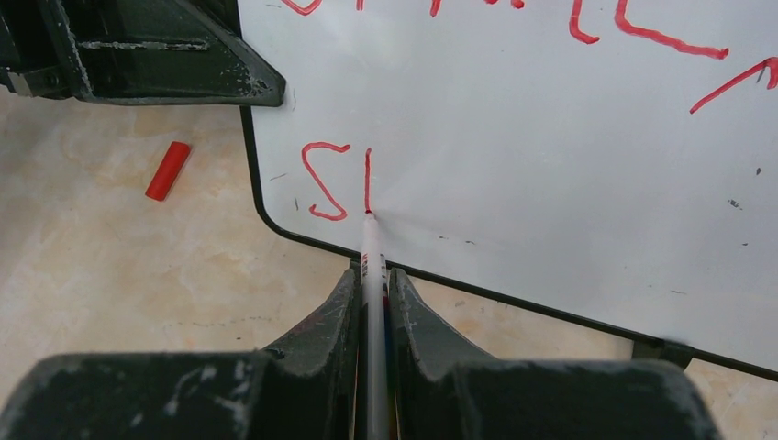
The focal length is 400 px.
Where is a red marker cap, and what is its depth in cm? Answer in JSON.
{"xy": [176, 155], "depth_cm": 26.7}
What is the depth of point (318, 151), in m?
0.19
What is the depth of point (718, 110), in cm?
13.0
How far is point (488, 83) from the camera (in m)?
0.15
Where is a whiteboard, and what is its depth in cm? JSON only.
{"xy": [576, 197], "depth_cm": 16.3}
